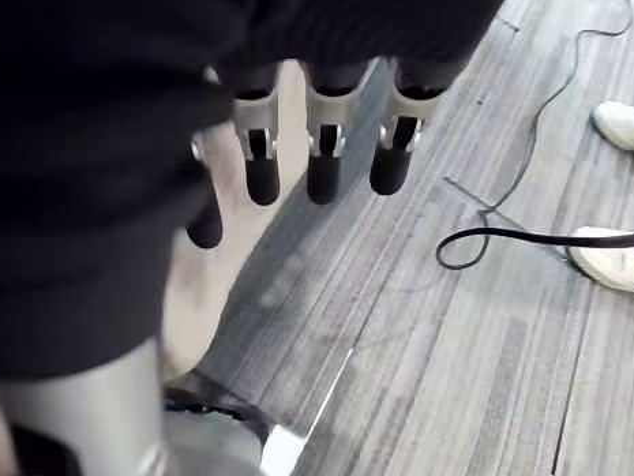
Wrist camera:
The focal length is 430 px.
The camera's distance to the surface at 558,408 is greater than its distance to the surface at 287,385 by 8 cm.
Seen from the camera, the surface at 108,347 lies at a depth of 6 cm.
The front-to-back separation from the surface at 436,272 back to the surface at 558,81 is 28 cm.
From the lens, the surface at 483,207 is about 71 cm away.
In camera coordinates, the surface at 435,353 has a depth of 56 cm.
